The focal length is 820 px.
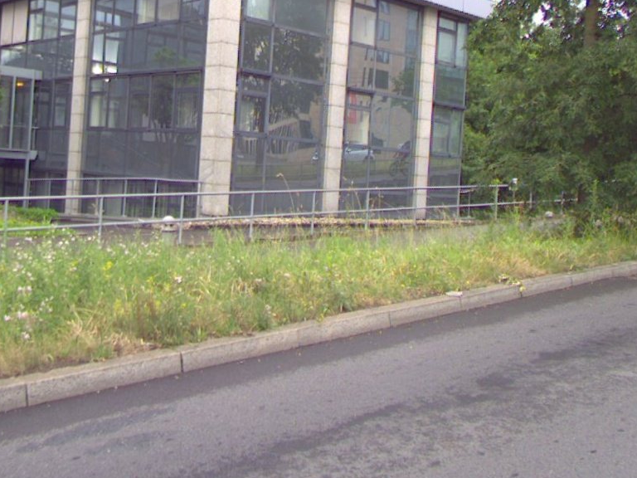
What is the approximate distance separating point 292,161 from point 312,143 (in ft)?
3.60

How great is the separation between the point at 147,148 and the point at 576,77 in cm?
1545

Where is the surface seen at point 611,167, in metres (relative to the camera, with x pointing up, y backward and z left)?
(1.15, -14.13, -4.57)

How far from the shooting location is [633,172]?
13172 millimetres

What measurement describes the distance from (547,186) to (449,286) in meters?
5.12

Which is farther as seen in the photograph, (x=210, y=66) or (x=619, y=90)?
(x=210, y=66)

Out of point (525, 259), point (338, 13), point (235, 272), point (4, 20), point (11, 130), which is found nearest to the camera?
point (235, 272)

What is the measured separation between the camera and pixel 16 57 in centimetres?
3209

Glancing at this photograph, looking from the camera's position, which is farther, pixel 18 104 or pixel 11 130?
pixel 18 104

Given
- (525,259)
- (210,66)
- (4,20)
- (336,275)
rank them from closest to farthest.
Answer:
(336,275) < (525,259) < (210,66) < (4,20)

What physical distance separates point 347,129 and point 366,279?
66.5ft

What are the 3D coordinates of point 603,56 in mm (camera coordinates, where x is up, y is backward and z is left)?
(2642, -13020, -4165)

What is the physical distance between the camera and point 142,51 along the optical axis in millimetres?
26169

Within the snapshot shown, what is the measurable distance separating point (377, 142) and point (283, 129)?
4.75 m

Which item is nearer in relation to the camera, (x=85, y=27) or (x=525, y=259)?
(x=525, y=259)

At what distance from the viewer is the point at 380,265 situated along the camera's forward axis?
8965mm

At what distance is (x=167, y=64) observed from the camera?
83.5 feet

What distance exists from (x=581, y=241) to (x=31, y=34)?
25886 mm

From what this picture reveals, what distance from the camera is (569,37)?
15.1 m

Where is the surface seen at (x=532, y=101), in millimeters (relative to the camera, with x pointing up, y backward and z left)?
(2034, -13184, -3185)

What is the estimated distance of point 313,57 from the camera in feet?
87.5

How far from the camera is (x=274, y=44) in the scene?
25.2 m

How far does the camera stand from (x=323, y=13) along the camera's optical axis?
87.7 feet
